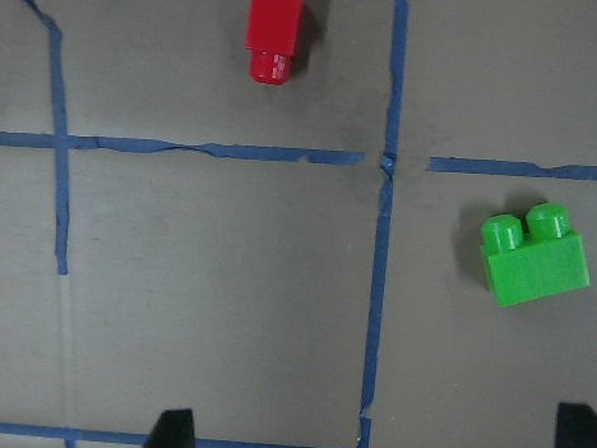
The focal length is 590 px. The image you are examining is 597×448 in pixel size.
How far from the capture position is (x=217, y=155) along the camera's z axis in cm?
43.2

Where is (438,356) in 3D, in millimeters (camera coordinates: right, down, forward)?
(108, 102, 455)

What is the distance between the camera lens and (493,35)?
0.39m

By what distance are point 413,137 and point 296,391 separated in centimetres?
21.9

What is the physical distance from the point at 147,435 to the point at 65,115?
0.26 metres

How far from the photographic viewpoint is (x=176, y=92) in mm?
423

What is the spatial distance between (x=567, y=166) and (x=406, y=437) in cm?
24.4

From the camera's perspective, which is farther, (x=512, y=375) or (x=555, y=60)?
(x=512, y=375)

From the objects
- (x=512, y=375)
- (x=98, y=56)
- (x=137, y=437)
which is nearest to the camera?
(x=98, y=56)

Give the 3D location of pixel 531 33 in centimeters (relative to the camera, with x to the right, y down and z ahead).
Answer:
(15.7, -12.8, 38.9)

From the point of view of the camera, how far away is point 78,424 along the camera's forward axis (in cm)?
50.0

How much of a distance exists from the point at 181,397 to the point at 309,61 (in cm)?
28.2

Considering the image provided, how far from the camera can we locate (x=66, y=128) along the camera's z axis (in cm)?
43.8

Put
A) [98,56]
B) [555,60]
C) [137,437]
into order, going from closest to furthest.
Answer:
[555,60] → [98,56] → [137,437]

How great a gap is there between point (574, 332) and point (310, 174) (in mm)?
232

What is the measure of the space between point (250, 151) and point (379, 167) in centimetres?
9.4

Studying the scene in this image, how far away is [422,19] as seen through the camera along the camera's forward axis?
1.293 ft

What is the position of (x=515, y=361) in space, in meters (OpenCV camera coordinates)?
(0.167, 0.106, 0.450)

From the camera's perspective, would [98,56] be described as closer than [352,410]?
Yes

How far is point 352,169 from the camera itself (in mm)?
424

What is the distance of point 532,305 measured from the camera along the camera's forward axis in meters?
0.44

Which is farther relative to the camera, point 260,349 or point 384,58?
point 260,349

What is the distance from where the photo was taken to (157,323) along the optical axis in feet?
1.54
